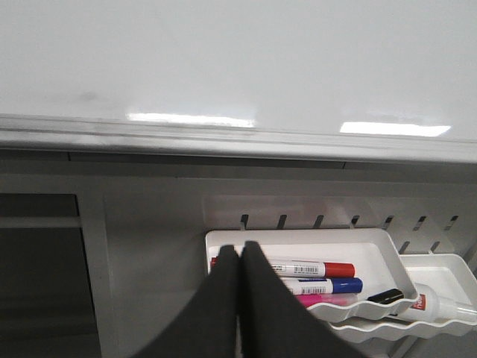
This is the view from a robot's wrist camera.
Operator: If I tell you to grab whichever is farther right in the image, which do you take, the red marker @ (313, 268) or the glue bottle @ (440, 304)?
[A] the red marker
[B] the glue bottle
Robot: [B] the glue bottle
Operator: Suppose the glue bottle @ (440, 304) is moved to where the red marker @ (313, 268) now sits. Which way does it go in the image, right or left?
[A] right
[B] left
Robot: [B] left
